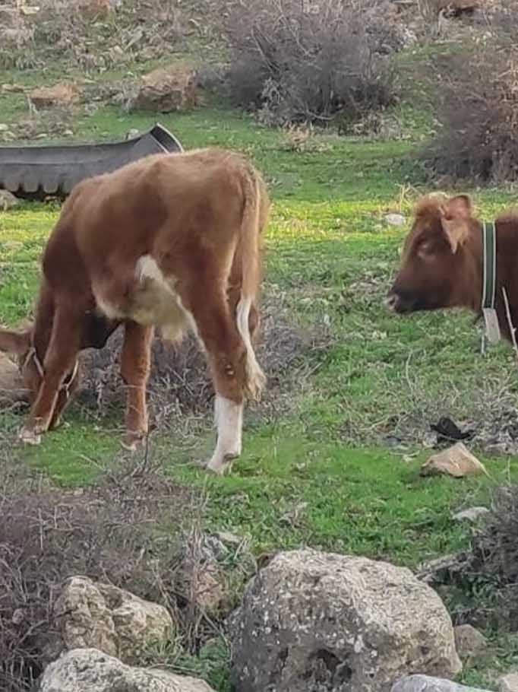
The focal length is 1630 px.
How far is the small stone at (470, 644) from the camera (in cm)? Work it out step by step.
Edge pixels: (468, 624), (468, 659)
True size ≈ 14.8 cm
Size in the image = 659 - 624 = 35 px
Distance from the camera = focal length · true size / size in the image = 1630 · 14.8 / 35 = 689.3 cm
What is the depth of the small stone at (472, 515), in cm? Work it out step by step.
Edge pixels: (452, 515), (488, 513)
True size ≈ 17.4 cm
Size in the image = √((488 - 452)² + (515 - 513)²) = 36 px
Distance from the camera = focal length · true size / size in the image = 1630 · 17.4 / 36 = 787.8 cm
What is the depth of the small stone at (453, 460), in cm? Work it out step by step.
Edge pixels: (421, 473), (481, 462)
True size ≈ 33.0 cm
Size in the image = √((481 - 421)² + (473 - 462)²) = 61 px
Distance from the camera = focal length · true size / size in the image = 1630 · 33.0 / 61 = 881.8 cm
